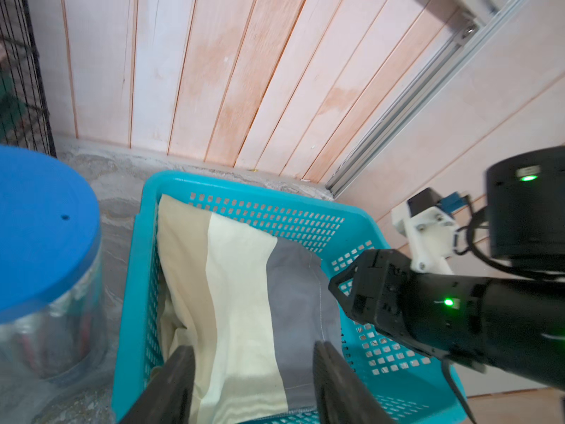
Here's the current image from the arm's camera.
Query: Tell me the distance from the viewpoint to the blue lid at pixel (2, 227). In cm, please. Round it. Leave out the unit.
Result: 8
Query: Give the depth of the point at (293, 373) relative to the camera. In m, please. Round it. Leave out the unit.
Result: 0.29
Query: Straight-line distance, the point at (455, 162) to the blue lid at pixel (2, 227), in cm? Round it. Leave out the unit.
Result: 55
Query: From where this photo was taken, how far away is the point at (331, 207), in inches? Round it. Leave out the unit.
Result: 15
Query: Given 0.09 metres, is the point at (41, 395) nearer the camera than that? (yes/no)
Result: No.
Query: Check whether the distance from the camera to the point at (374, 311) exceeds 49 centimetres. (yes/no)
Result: No.
